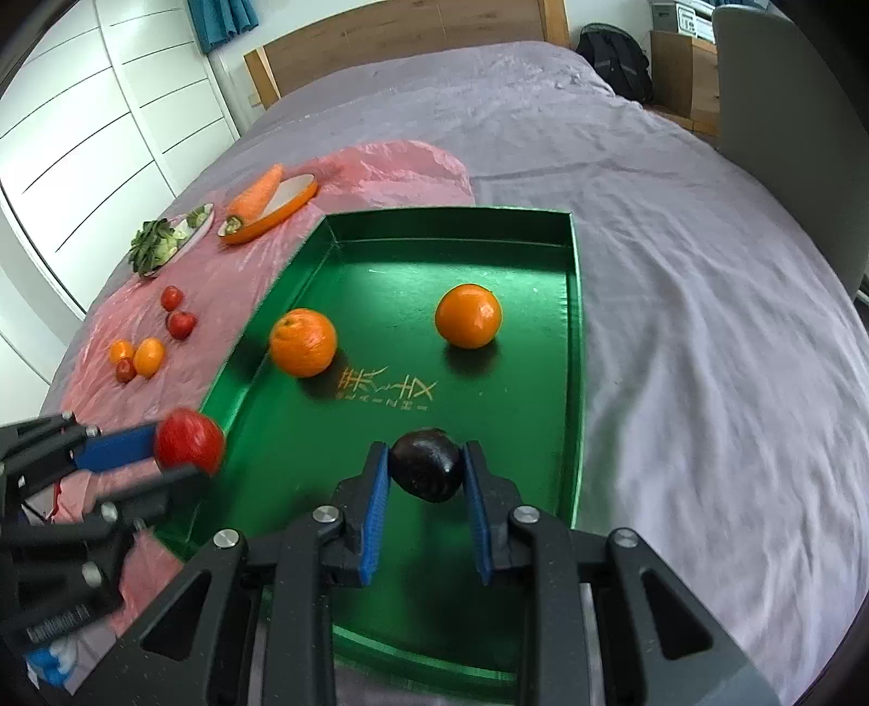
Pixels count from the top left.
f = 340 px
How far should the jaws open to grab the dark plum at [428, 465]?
2.8 cm.
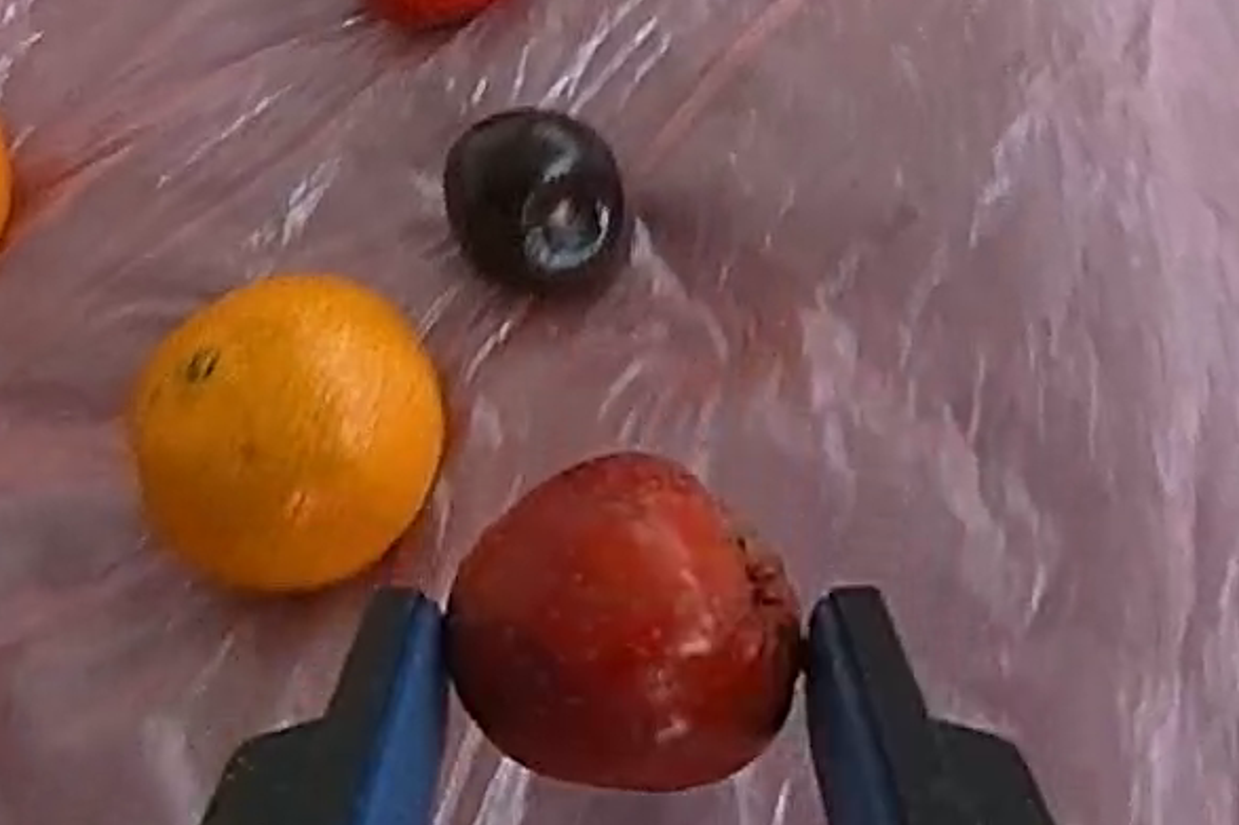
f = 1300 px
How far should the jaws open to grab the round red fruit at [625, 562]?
3.3 cm.
